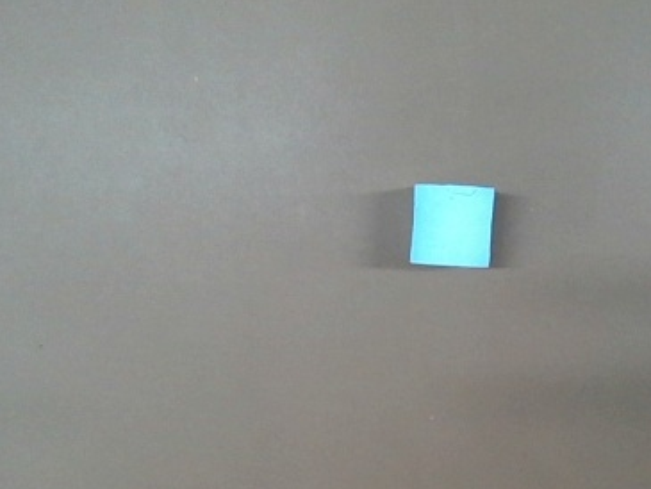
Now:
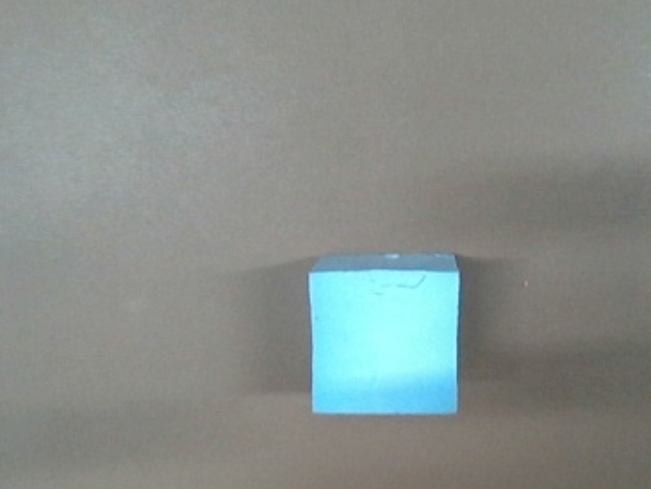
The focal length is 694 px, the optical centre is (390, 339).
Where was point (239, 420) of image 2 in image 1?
[358, 283]
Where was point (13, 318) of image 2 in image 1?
[232, 214]
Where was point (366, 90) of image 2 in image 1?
[447, 94]
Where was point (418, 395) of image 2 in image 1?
[468, 254]
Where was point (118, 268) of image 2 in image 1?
[297, 188]
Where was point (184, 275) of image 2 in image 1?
[334, 194]
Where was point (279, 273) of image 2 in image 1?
[389, 196]
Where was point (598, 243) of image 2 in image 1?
[575, 189]
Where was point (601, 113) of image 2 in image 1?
[579, 114]
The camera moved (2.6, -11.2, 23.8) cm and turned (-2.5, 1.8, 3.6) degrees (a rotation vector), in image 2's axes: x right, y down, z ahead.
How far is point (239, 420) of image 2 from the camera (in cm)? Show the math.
Same point in image 1: (358, 283)
Lens distortion: small
With the camera's turn undone = (358, 283) rotated by (2.5, -1.8, -3.6) degrees = (331, 255)
Parallax in y = 255 − 420 = -165 px
Pixels from centre = 255 − 339 = -84 px
Depth = (focal length × move down − pixels from centre × move ahead) ÷ parallax = (694 × (-11.2) − (-84) × 23.8) ÷ (-165) = (-7772.8 − (-1999.2)) ÷ (-165) = -5773.6 ÷ (-165) = 35.0 cm
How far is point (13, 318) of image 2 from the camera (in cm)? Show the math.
Same point in image 1: (232, 214)
Lens distortion: small
With the camera's turn undone = (232, 214) rotated by (2.5, -1.8, -3.6) degrees = (199, 192)
Parallax in x = 199 − 13 = 186 px
Pixels from centre = 199 − 390 = -191 px
Depth = (focal length × move right − pixels from centre × move ahead) ÷ parallax = (694 × 2.6 − (-191) × 23.8) ÷ 186 = (1804.4 − (-4545.8)) ÷ 186 = 6350.2 ÷ 186 = 34.1 cm
